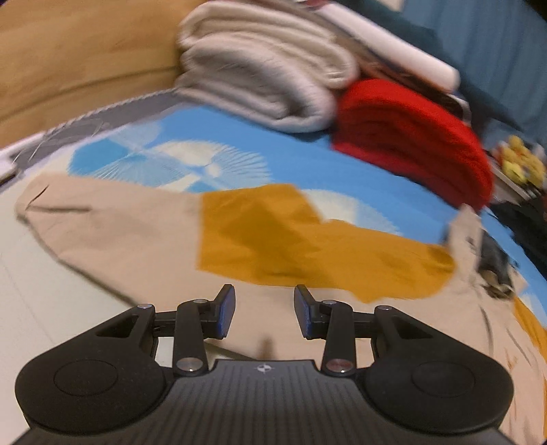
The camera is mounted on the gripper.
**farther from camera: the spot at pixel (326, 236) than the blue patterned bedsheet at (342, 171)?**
Nope

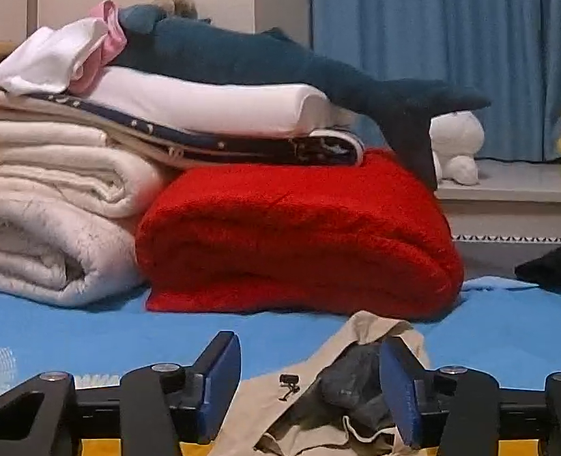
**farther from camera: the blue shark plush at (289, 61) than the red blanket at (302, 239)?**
Yep

